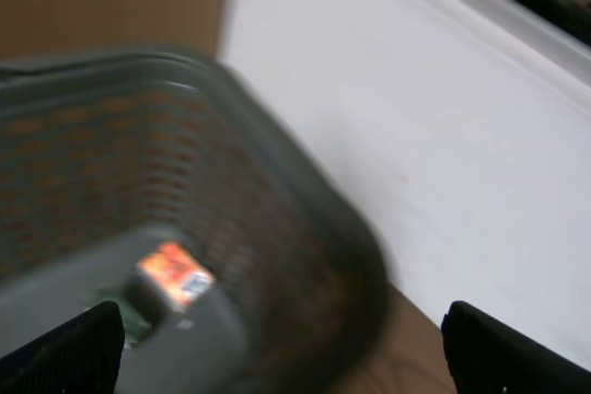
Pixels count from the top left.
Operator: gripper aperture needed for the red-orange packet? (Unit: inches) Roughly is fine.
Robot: 2
